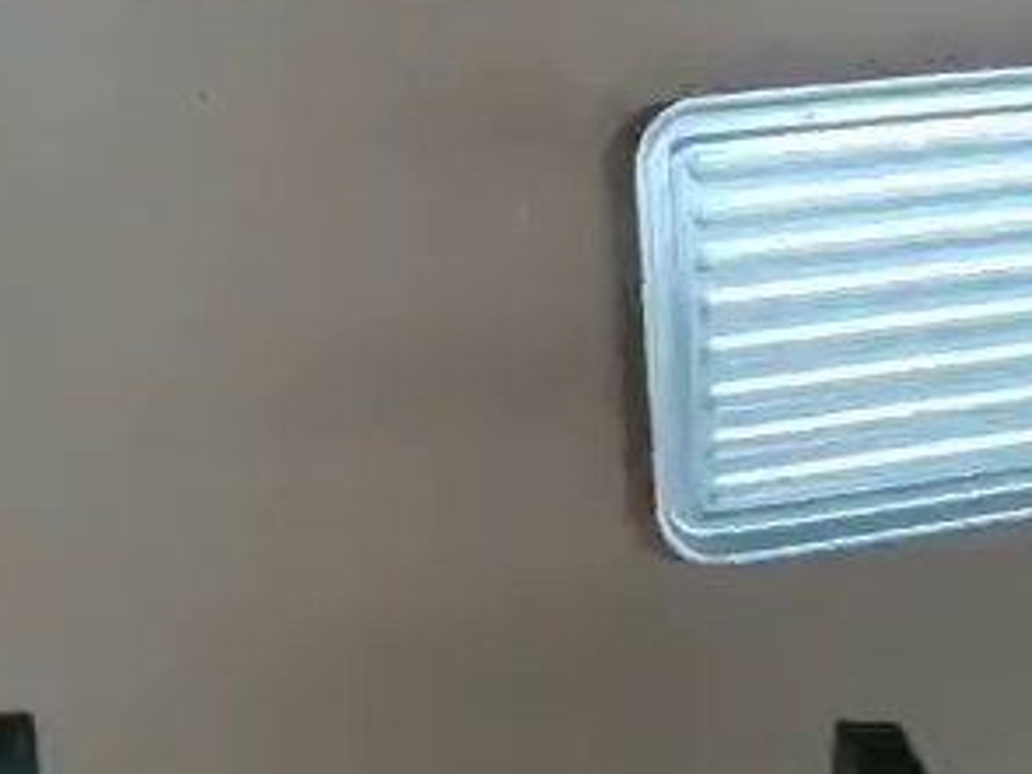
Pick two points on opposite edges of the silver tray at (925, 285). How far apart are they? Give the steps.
True span ≈ 19.8 cm
Opposite edges: (909, 78), (947, 528)
Apparent span = √((947 - 909)² + (528 - 78)²) = 452 px
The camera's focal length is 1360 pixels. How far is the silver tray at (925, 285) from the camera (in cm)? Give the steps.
Distance from the camera = focal length × true span / apparent span = 1360 × 19.8 / 452 = 59.6 cm
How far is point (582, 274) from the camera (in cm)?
55.9
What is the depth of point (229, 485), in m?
0.547
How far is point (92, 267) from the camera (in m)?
0.521
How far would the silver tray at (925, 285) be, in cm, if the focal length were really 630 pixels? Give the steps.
Distance from the camera = focal length × true span / apparent span = 630 × 19.8 / 452 = 27.6 cm
